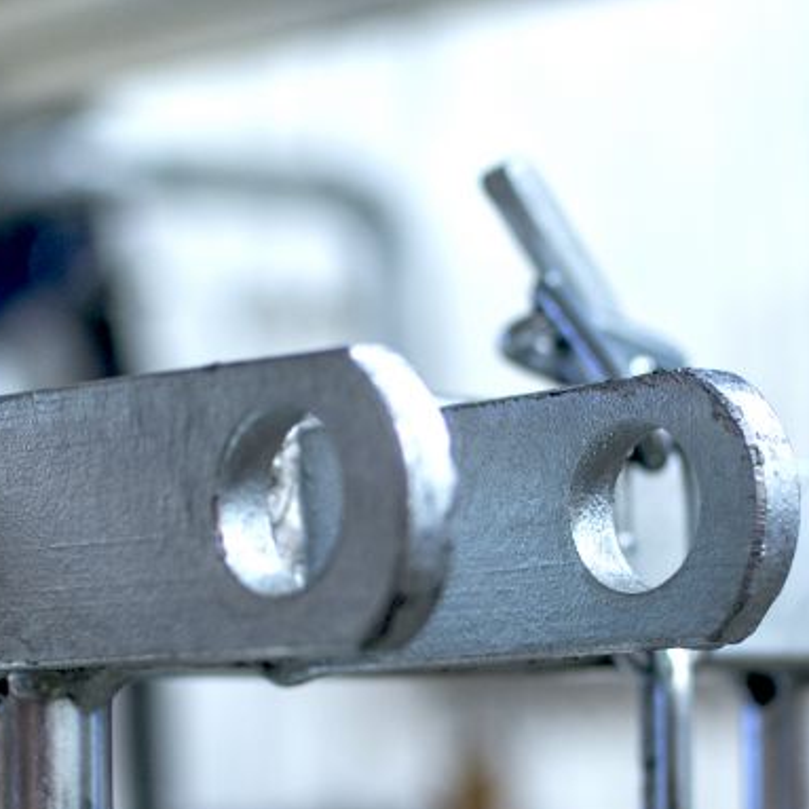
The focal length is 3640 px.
Prompt: What is the length of the oval hole in bracket located at (279, 501) at its widest or tallest, whichever is longer, in centimeters? Use a full sentence.
Response: Based on the photo, the length of the oval hole in bracket located at (279, 501) is estimated at 2.4 cm.

Prompt: How much distance separates the camera from the oval hole in bracket located at (279, 501), in centimeters? Use a full sentence.
Response: In camera coordinates, the oval hole in bracket located at (279, 501) has a depth of 46.5 cm.

